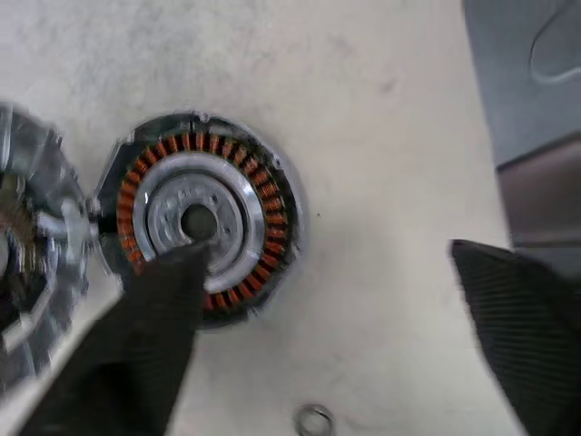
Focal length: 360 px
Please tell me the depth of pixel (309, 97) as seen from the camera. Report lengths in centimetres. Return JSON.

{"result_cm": 15.2}

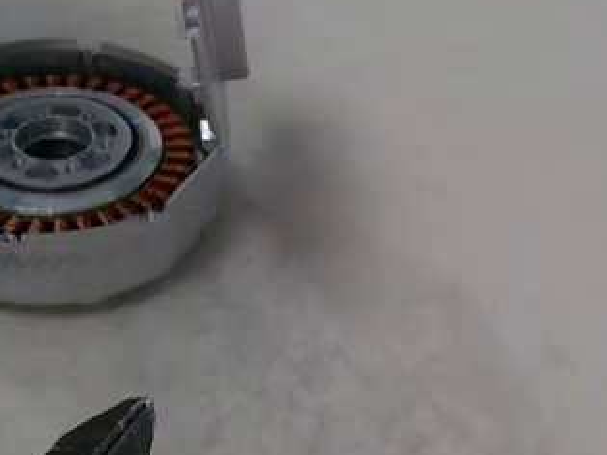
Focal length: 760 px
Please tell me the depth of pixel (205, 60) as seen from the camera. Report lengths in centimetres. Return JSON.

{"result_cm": 16.4}

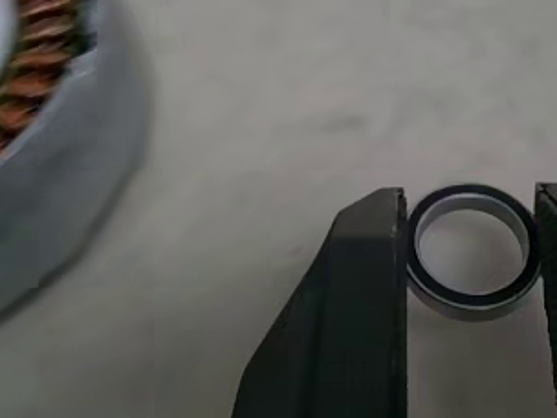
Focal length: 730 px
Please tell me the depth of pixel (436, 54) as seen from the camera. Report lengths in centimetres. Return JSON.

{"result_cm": 13.1}

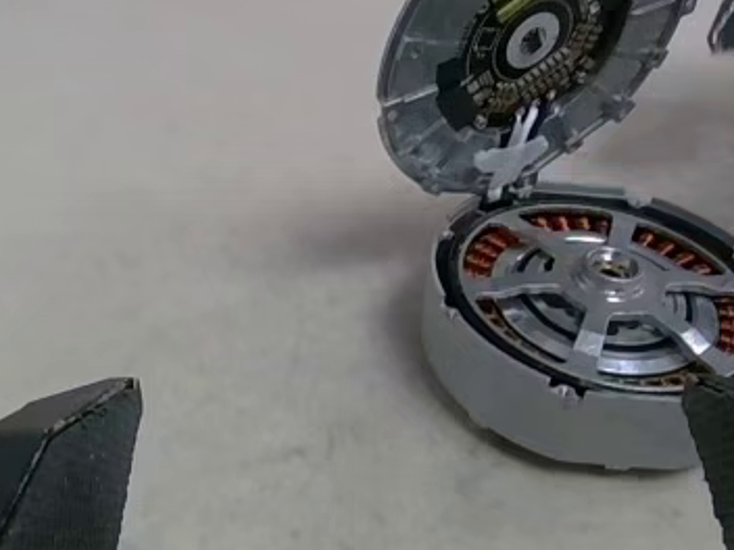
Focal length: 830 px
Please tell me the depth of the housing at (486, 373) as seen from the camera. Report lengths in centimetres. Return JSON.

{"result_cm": 17.3}

